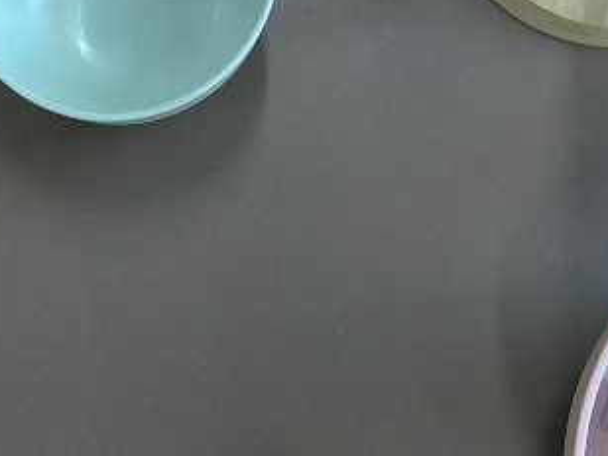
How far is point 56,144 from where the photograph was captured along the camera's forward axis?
0.417 m

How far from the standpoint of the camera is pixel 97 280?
0.408m

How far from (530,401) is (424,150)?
0.120m

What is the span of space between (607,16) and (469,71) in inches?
2.45

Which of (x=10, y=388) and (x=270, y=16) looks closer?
(x=10, y=388)

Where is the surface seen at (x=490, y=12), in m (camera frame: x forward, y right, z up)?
(0.427, 0.084, 0.098)

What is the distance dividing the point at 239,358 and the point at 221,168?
0.287 feet

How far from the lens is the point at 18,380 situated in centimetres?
40.1

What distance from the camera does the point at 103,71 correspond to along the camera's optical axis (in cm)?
40.8

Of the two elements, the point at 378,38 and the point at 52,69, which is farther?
the point at 378,38

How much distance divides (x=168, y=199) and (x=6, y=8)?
10.9cm

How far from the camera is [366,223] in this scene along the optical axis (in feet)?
1.354

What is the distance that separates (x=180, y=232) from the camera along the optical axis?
0.411 m

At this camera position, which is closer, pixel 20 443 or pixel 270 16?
pixel 20 443

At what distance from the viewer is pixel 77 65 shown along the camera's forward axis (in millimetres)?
405

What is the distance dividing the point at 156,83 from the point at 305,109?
0.226 ft

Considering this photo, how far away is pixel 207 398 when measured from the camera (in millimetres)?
401

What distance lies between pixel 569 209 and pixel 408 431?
12.2 centimetres

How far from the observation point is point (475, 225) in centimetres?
41.3

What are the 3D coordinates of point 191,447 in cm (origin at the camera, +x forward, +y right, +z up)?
(39.7, -5.0, -9.8)

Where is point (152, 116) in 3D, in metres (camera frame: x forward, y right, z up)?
(0.361, -0.060, 0.044)
